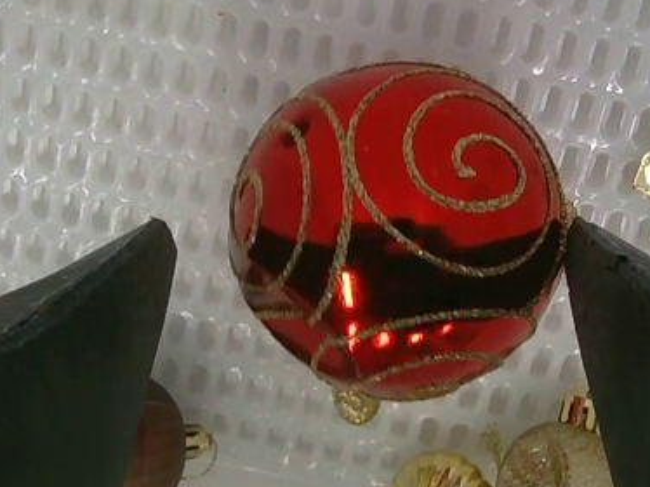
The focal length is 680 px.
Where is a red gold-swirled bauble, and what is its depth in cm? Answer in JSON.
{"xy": [397, 218], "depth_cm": 12.0}
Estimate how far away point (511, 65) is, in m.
0.195
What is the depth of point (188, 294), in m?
0.212
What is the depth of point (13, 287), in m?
0.213
